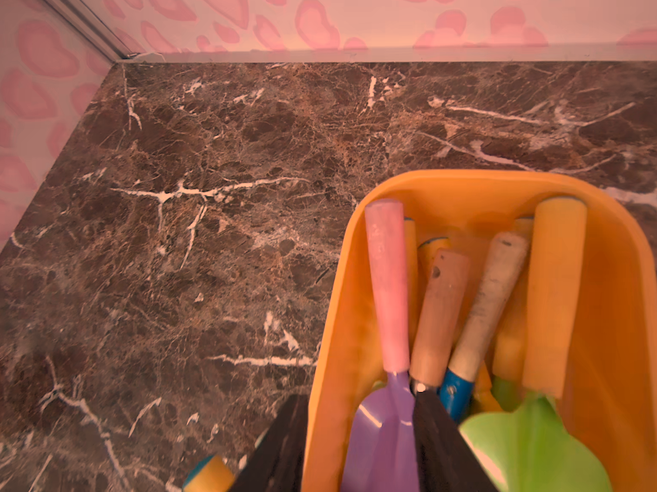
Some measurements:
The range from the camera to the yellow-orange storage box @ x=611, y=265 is 5.8 in.
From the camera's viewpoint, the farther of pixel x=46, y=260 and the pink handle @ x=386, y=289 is pixel x=46, y=260.
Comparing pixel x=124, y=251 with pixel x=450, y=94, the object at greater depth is pixel x=124, y=251.
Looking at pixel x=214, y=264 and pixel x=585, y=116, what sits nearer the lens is pixel x=585, y=116.
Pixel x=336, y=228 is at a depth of 10.7 in.
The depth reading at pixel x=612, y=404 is 5.2 in.
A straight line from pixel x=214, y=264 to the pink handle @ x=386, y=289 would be 8.0 in long.
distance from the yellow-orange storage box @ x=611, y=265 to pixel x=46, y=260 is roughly 23.2 in
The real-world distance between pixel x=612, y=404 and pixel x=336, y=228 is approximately 8.5 in.
